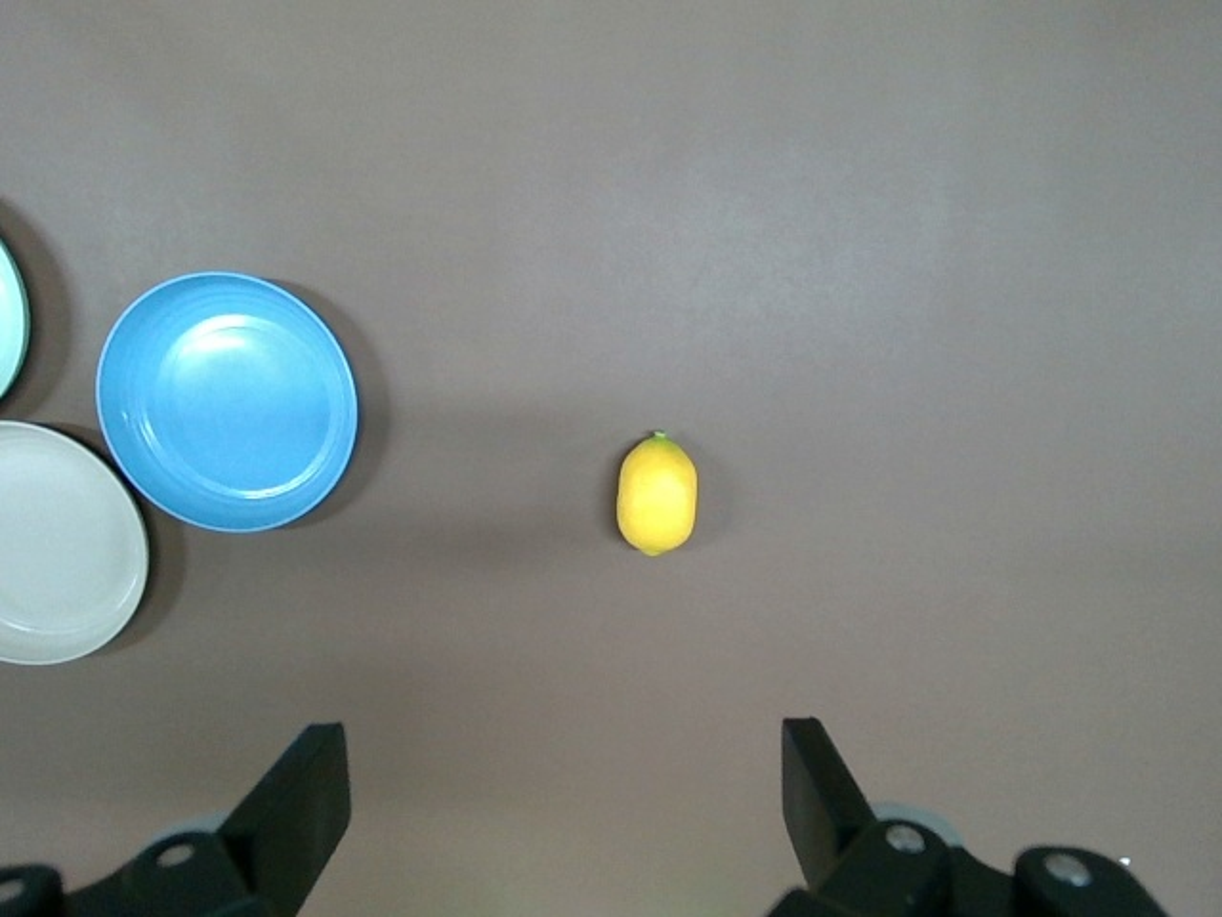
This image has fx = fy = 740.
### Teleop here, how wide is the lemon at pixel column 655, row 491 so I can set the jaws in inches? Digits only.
2.3

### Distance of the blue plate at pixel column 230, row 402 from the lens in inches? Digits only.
22.6

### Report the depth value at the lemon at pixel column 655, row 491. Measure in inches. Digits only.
20.6

